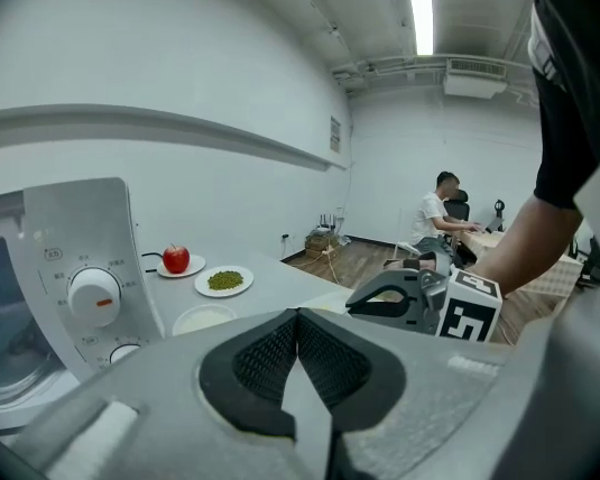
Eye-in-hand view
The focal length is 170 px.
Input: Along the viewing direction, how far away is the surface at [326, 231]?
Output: roughly 2.615 m
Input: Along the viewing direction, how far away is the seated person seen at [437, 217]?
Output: roughly 1.407 m
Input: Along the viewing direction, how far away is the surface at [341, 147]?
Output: roughly 2.719 m
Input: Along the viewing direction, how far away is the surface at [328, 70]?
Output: roughly 1.919 m
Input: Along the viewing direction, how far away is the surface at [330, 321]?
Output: roughly 0.088 m
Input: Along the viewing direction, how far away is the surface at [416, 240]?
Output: roughly 1.653 m
